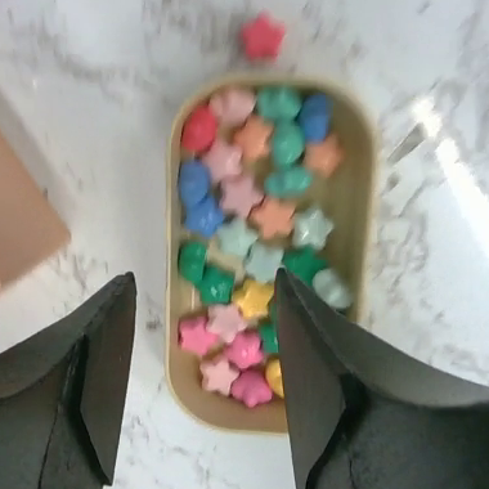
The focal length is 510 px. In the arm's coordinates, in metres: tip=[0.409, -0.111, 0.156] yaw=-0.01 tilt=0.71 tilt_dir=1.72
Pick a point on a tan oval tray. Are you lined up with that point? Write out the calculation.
Tan oval tray: at (344, 196)
Where the gripper would land if it went straight down: (237, 212)
Error right in the picture ≈ 0.057 m
Error up in the picture ≈ 0.010 m
Picture right, in the arm's axes = (cos(yaw), sin(yaw)) = (cos(-0.01), sin(-0.01)) = (1.000, -0.010)
Picture up, in the arm's axes = (-sin(yaw), cos(yaw)) = (0.010, 1.000)
Move = error right × picture right + error up × picture up = 0.057 × (1.000, -0.010) + 0.010 × (0.010, 1.000) = (0.057, 0.009) m
New position = tip + move = (0.409, -0.111) + (0.057, 0.009) = (0.466, -0.102) m
Length of the move = √(0.057² + 0.009²) = 0.058 m
Lined up (within 0.02 m)? 0.058 ≥ 0.02, so no
